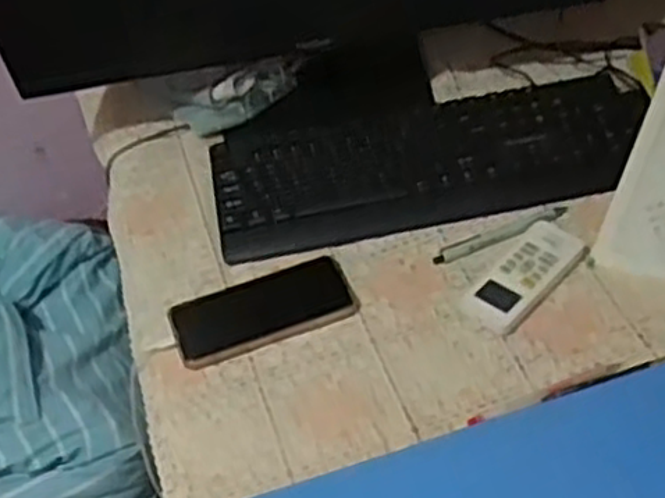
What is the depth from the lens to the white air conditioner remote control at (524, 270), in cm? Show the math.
Opposite edges: (566, 231), (479, 322)
Actual size across the line of sight: about 11.5 cm
Size in pixels = sqrt((566 - 479)^2 + (322 - 231)^2) = 126 px
Focal length: about 900 px
Distance = focal length * actual size / size in pixels = 900 * 11.5 / 126 = 82.1 cm
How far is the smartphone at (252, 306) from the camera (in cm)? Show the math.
Opposite edges: (175, 343), (348, 284)
Actual size across the line of sight: about 16.8 cm
Size in pixels = sqrt((348 - 175)^2 + (343 - 284)^2) = 183 px
Distance = focal length * actual size / size in pixels = 900 * 16.8 / 183 = 82.6 cm
